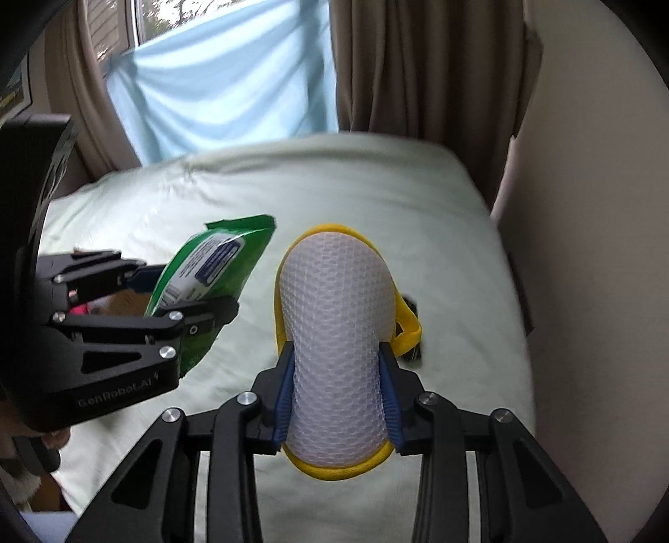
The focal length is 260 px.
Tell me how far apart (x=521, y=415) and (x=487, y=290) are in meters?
0.172

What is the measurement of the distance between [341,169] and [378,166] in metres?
0.082

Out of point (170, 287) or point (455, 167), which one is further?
point (455, 167)

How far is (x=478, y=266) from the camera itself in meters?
0.334

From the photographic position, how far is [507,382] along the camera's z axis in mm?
224

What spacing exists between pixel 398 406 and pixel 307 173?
542 millimetres

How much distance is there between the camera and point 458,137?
0.595 m

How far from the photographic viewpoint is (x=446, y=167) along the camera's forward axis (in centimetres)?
48.8

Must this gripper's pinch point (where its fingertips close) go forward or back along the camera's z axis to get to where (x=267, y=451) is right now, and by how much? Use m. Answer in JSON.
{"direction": "back", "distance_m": 0.066}

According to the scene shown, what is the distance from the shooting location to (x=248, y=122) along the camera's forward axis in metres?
0.830

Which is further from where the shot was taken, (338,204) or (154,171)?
(154,171)

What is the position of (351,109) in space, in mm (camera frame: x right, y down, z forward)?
(47, -469, 580)

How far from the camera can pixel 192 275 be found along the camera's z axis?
0.121 meters

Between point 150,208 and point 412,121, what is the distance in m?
0.761

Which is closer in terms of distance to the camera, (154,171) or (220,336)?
(220,336)

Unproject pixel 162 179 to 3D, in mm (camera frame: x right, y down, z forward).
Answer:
(-569, -343, 663)

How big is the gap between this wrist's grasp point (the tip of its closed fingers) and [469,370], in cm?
19.5

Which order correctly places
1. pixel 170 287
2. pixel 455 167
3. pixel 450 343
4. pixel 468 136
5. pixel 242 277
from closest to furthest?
pixel 170 287, pixel 242 277, pixel 450 343, pixel 455 167, pixel 468 136

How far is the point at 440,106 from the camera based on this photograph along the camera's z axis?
539mm

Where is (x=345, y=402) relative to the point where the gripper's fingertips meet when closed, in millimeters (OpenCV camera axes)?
(3, 5, -47)

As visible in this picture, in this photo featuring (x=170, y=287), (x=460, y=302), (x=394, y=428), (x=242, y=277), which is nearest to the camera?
(x=394, y=428)

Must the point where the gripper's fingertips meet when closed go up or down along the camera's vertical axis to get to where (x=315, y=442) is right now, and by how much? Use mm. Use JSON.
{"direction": "down", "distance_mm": 18}

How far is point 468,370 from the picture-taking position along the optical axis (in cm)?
24.2

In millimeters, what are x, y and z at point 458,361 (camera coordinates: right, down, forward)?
(137, 87, 251)

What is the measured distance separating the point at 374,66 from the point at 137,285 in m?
0.677

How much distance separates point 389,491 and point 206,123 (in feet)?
4.055

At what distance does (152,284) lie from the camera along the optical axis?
0.135 meters
